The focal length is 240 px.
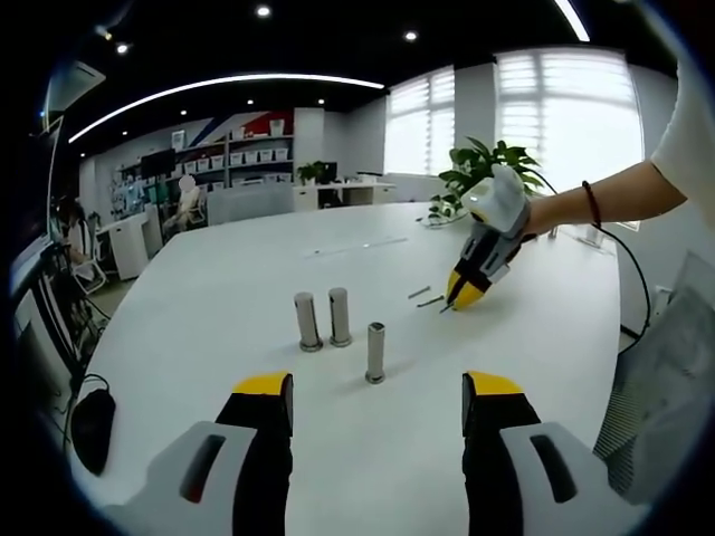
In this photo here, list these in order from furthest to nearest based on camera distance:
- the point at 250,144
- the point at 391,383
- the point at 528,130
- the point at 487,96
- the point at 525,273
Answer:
the point at 250,144 > the point at 487,96 > the point at 528,130 > the point at 525,273 > the point at 391,383

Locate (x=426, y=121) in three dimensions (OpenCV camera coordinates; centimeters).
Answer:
(81.0, -233.0, 303.2)

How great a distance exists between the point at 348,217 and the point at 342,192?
3.374 m

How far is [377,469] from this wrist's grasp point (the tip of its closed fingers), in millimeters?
84

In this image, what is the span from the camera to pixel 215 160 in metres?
3.666

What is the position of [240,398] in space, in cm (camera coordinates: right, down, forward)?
(-5.2, 4.9, 7.2)

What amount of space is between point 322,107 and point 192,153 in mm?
3148

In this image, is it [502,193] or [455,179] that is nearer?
[502,193]

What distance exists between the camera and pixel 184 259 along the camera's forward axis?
1.607ft

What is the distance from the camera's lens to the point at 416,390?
0.200 meters

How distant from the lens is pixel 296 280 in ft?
1.314

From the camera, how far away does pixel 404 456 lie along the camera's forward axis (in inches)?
5.41

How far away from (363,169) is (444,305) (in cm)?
498.1

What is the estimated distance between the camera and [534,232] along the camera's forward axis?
263mm

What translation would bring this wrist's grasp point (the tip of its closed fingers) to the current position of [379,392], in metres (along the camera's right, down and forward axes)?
(0.002, 0.052, 0.083)

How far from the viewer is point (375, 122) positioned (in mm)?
4083

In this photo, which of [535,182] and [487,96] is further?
[487,96]

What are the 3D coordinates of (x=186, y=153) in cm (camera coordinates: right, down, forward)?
(-394.4, -251.2, 331.2)

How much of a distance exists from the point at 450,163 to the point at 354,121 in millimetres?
3110

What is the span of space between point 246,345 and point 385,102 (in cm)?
480.4

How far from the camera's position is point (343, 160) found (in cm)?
524.9

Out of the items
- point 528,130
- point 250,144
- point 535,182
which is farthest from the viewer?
point 250,144

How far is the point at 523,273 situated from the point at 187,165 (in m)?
5.576

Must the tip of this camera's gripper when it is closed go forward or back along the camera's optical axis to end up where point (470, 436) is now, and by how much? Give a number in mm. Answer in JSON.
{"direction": "back", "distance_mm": 47}

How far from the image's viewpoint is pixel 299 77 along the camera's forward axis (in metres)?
2.714

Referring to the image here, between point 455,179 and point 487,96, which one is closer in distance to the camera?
point 455,179

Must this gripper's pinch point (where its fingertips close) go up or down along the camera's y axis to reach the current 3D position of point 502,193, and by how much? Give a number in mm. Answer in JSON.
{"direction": "up", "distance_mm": 148}
